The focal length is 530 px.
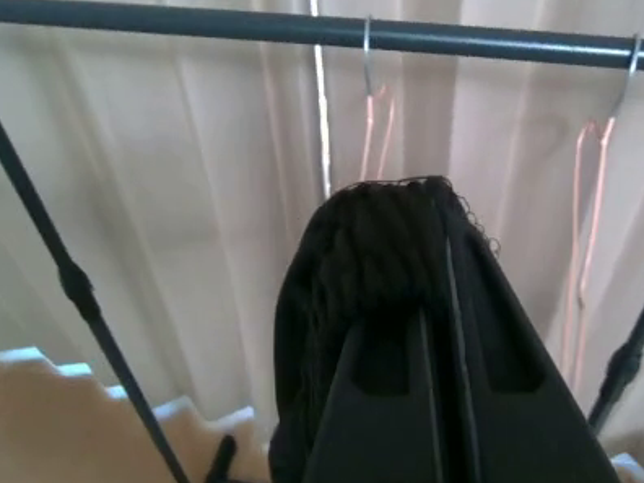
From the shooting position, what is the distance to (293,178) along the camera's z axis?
0.90 metres

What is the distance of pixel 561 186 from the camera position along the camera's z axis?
2.554 feet

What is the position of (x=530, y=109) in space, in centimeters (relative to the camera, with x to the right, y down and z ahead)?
(29.7, -18.7, 72.1)

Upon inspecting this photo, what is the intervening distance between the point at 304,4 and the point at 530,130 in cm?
36.0

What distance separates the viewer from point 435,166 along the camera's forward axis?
2.623ft

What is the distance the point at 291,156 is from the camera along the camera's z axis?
0.87m

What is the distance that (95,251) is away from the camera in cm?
119.0

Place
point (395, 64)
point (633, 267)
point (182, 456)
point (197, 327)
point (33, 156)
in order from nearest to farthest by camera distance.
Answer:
1. point (395, 64)
2. point (633, 267)
3. point (33, 156)
4. point (197, 327)
5. point (182, 456)

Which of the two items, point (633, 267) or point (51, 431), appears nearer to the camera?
point (633, 267)

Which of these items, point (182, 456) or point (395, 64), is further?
point (182, 456)

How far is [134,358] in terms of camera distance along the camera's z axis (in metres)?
1.43

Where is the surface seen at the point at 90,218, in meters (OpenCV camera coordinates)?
(-0.462, -0.044, 1.127)

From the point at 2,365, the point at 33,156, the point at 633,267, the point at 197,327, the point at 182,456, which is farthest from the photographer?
the point at 2,365

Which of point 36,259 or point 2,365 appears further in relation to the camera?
point 2,365

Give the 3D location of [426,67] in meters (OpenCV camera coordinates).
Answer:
(0.144, -0.235, 0.708)

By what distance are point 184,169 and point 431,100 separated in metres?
0.46

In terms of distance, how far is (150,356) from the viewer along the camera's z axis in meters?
1.42

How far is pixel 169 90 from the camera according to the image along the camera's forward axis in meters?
0.86

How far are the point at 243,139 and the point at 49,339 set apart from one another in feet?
3.37

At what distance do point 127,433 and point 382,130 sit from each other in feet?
4.00

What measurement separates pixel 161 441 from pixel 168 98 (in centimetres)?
69.8

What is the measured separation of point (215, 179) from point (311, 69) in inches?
10.78

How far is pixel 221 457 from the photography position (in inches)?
56.52
